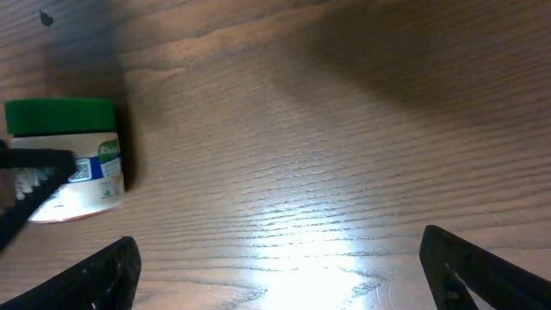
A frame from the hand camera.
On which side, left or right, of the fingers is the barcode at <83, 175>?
Left.
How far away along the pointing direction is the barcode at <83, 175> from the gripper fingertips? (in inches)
3.6 inches.
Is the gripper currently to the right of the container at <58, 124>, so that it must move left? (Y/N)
Y.
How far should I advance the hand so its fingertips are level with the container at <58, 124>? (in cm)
10.0 centimetres.
